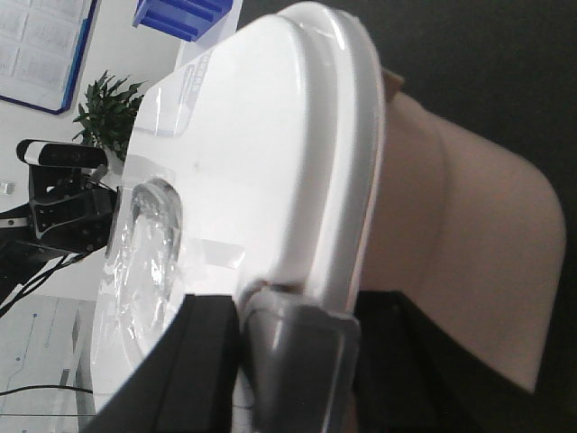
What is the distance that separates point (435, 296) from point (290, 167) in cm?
7.3

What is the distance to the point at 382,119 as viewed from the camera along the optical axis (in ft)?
0.33

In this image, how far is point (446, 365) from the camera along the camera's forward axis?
79 millimetres

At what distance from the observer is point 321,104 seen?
0.10 meters

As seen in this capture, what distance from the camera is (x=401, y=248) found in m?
0.14

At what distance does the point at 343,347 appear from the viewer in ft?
0.28

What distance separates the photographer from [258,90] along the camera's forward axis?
0.13 m

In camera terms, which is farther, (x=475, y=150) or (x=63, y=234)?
(x=63, y=234)

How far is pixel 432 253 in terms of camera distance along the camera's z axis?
14.4 cm

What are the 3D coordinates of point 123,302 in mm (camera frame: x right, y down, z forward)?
(-71, 44, 200)

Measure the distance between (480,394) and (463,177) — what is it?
0.312ft

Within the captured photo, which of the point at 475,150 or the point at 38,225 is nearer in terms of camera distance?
the point at 475,150

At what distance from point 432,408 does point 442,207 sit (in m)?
0.08

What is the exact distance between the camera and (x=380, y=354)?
86 mm

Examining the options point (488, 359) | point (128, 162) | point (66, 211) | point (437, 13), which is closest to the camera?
point (488, 359)

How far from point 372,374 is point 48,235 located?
442mm

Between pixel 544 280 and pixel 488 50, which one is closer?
pixel 544 280

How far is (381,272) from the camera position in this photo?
0.13m

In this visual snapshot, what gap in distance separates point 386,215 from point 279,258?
0.04 metres

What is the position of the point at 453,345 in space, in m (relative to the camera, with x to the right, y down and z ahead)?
(0.032, 0.027, 0.086)

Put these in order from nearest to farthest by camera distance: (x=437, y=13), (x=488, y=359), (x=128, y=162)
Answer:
(x=488, y=359), (x=128, y=162), (x=437, y=13)

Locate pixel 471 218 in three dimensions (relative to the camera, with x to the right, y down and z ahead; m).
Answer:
(0.063, 0.005, 0.153)
